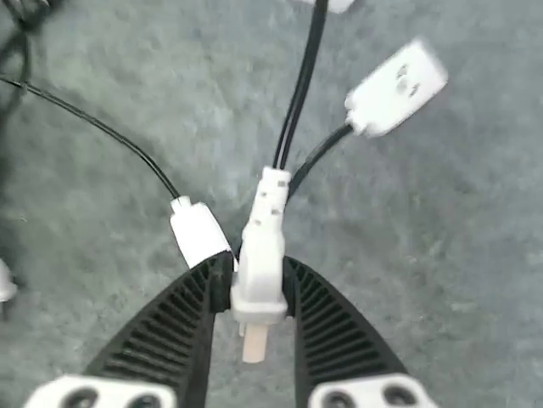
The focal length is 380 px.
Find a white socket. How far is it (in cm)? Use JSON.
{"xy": [394, 85], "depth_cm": 20.7}
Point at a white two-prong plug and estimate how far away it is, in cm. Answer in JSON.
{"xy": [259, 256], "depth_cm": 11.4}
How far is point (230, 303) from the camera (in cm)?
11.7
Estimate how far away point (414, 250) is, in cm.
22.6
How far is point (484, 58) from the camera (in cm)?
24.2
